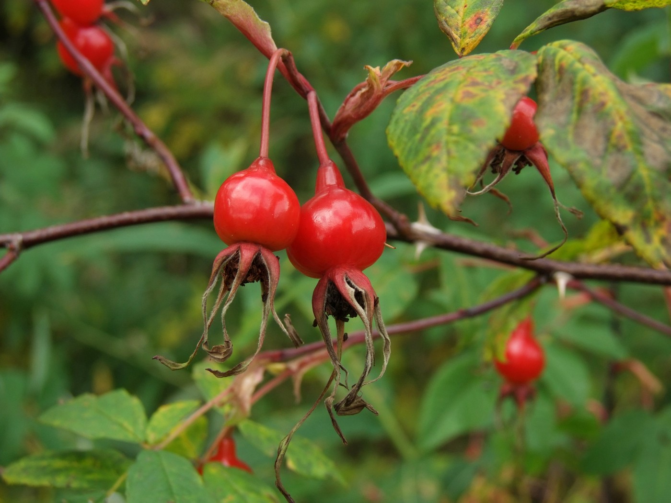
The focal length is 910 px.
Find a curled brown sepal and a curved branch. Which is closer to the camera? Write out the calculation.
Curled brown sepal: at (343, 307), depth: about 13.8 cm
Curved branch: at (410, 324), depth: about 17.7 cm
Compare the depths: 13.8 < 17.7
Closer: curled brown sepal
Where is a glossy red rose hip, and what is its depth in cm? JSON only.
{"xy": [336, 228], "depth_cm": 13.1}
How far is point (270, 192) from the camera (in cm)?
12.8
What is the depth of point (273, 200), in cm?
12.8
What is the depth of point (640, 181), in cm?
11.0
